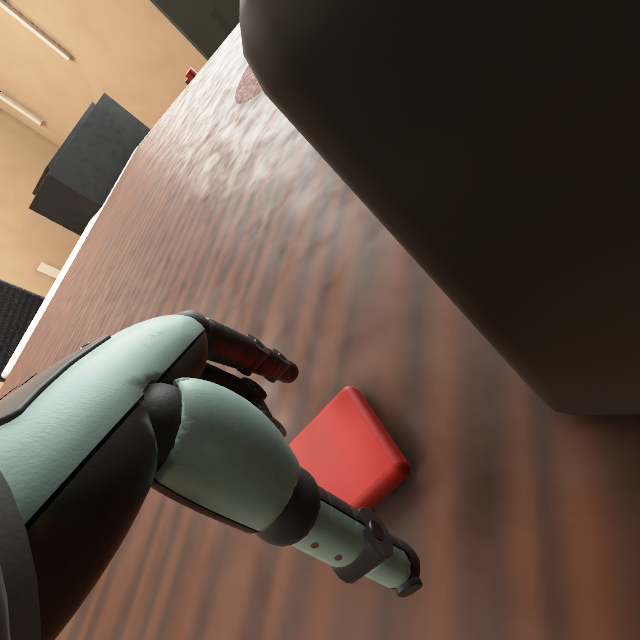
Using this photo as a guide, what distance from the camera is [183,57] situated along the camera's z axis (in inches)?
114.63

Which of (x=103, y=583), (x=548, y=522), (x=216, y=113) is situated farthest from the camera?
(x=216, y=113)

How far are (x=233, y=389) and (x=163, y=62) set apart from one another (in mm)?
3816

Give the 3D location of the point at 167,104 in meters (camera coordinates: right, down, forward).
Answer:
(-1.438, -2.031, 3.311)

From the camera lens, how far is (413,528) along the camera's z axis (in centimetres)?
13.4

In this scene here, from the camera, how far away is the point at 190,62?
115.69 inches

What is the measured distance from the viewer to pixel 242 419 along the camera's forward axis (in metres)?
0.08

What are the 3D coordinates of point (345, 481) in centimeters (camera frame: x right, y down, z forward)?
(1.1, 6.8, 14.9)

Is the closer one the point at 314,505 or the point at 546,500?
the point at 314,505

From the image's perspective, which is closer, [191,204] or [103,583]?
[103,583]

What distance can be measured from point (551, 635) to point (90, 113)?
2.39 m

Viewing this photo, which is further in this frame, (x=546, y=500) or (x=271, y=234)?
(x=271, y=234)

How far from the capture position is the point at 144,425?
6.6 centimetres

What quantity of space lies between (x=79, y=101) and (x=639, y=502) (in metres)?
4.67

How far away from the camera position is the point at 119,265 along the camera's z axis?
72.6 centimetres

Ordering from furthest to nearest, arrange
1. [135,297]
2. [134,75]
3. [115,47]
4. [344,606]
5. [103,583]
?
[134,75]
[115,47]
[135,297]
[103,583]
[344,606]

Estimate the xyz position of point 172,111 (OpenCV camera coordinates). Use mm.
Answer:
(-553, -782, 1318)

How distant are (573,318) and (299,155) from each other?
1.140ft

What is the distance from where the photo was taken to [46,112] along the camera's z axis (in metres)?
3.60

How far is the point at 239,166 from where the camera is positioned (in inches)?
18.76

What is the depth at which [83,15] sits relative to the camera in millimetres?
2746

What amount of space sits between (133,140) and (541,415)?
2.37 metres

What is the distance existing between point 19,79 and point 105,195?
2853mm
